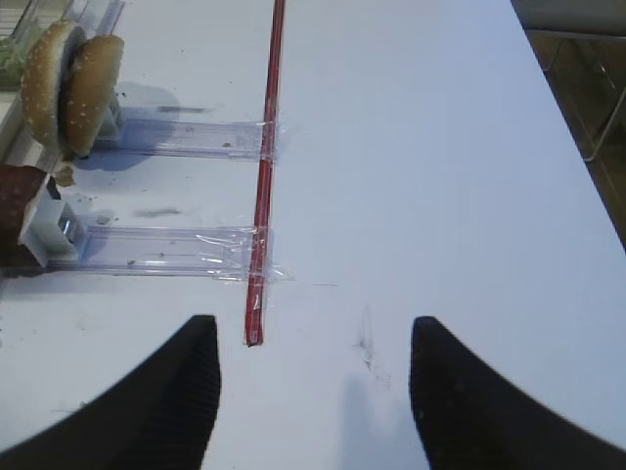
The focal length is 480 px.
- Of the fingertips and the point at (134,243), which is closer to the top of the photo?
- The point at (134,243).
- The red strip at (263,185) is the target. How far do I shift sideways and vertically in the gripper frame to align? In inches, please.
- 1.5 inches to the left / 1.4 inches down.
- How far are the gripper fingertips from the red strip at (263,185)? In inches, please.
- About 10.3 inches.
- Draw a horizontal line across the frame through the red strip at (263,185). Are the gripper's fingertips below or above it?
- Below.
